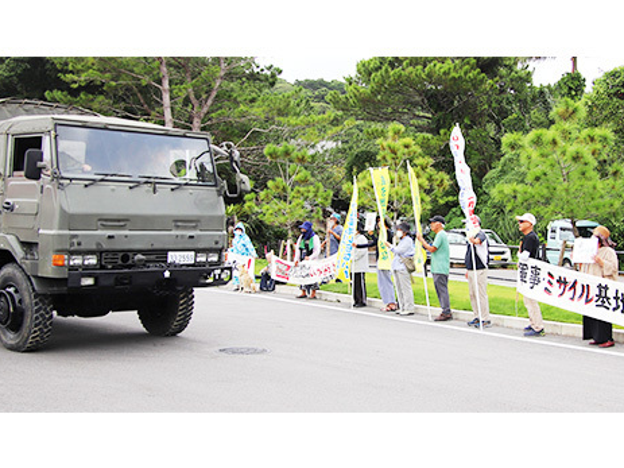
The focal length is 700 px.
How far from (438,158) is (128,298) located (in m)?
28.3

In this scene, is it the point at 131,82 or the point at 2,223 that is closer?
the point at 2,223

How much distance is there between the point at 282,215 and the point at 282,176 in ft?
7.41

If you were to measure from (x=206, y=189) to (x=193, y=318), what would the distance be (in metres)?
3.80

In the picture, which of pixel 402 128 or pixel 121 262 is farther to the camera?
pixel 402 128

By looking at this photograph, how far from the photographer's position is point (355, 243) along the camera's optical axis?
1527cm

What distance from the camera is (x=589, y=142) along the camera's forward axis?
1911 centimetres

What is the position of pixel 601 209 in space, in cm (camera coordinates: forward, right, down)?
(1826, 774, -65)

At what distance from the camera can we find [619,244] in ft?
96.9

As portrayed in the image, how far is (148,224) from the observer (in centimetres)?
931

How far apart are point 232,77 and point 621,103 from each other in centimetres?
1696

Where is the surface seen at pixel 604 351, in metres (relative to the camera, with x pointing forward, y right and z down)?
(9.92, 4.24, 1.70)

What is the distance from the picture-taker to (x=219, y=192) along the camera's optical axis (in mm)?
10188

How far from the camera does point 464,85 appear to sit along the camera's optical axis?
33.7m

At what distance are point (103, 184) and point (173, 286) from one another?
5.31 feet

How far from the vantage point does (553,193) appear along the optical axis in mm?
18358

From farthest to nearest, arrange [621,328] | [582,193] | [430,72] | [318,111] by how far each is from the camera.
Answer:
1. [318,111]
2. [430,72]
3. [582,193]
4. [621,328]

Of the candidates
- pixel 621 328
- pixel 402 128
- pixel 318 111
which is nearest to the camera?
pixel 621 328

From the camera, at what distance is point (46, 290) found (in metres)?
9.05

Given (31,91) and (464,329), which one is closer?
(464,329)

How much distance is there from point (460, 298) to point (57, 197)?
934 centimetres

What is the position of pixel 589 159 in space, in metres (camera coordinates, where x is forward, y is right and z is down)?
(17.92, 7.26, -1.94)

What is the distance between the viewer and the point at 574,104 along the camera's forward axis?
728 inches
